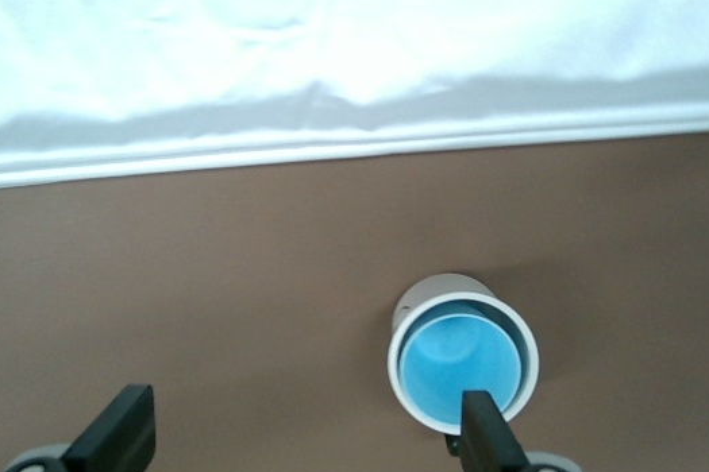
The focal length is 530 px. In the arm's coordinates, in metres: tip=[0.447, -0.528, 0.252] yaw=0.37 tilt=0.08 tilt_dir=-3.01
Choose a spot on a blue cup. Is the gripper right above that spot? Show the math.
Blue cup: pixel (451, 360)
Where the gripper would land: (355, 271)
Offset right in the image ≈ 0.068 m
Offset up in the image ≈ -0.050 m
Image right, in the arm's axes = (cos(yaw), sin(yaw)) = (cos(0.37), sin(0.37)) = (0.932, 0.362)
Image up, in the arm's axes = (-sin(yaw), cos(yaw)) = (-0.362, 0.932)
Move = offset right × image right + offset up × image up = 0.068 × (0.932, 0.362) + (-0.050) × (-0.362, 0.932) = (0.081, -0.022) m
Target = tip + move = (0.447, -0.528) + (0.081, -0.022) = (0.528, -0.550) m
Distance to move = √(0.081² + (-0.022)²) = 0.084 m
Lined up (within 0.02 m)? 0.084 ≥ 0.02, so no
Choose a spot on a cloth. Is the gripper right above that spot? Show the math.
Cloth: pixel (311, 8)
Where the gripper would land: (355, 271)
Offset right in the image ≈ -0.029 m
Offset up in the image ≈ 0.205 m
Image right, in the arm's axes = (cos(yaw), sin(yaw)) = (cos(0.37), sin(0.37)) = (0.932, 0.362)
Image up, in the arm's axes = (-sin(yaw), cos(yaw)) = (-0.362, 0.932)
Move = offset right × image right + offset up × image up = -0.029 × (0.932, 0.362) + 0.205 × (-0.362, 0.932) = (-0.101, 0.181) m
Target = tip + move = (0.447, -0.528) + (-0.101, 0.181) = (0.346, -0.347) m
Distance to move = √((-0.101)² + 0.181²) = 0.207 m
Lined up (within 0.02 m)? 0.207 ≥ 0.02, so no
